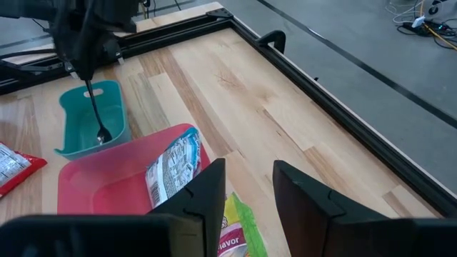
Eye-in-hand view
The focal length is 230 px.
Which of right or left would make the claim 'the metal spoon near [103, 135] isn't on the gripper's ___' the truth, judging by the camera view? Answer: right
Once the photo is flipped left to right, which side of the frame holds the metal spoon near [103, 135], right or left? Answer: right
